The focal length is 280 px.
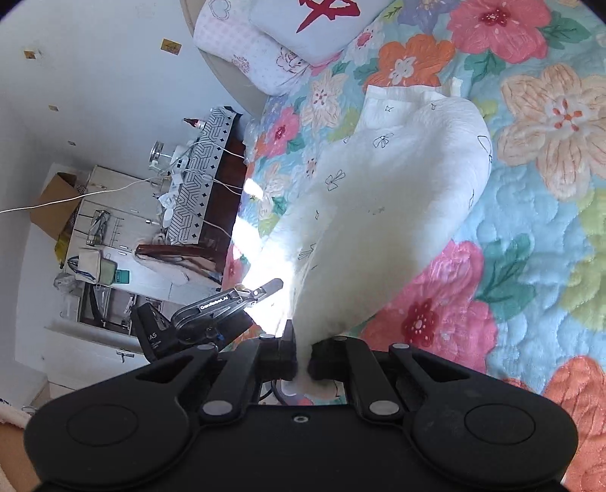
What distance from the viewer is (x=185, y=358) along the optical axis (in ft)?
0.271

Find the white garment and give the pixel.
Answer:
(398, 197)

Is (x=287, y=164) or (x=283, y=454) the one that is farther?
(x=287, y=164)

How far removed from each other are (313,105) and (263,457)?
0.629 meters

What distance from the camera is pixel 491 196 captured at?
19.5 centimetres

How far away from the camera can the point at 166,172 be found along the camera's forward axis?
52.43 inches

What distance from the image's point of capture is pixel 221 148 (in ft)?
4.152

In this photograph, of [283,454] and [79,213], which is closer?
[283,454]

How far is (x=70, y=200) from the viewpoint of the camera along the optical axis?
6.972ft

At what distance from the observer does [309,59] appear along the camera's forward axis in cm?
54.7

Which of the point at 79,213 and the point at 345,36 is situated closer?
the point at 345,36

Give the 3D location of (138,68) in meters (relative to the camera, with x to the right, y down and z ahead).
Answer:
(-0.771, -0.926, 0.931)

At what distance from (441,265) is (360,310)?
143 mm

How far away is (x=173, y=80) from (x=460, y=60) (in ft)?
4.232

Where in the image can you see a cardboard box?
[55,209]

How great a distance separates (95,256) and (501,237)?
3013 mm

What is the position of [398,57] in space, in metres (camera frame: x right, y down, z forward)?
(0.153, -0.325, 0.338)

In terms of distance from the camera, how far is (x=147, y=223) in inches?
100.62

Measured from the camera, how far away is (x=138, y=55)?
0.837 metres

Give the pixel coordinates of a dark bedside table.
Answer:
(228, 174)
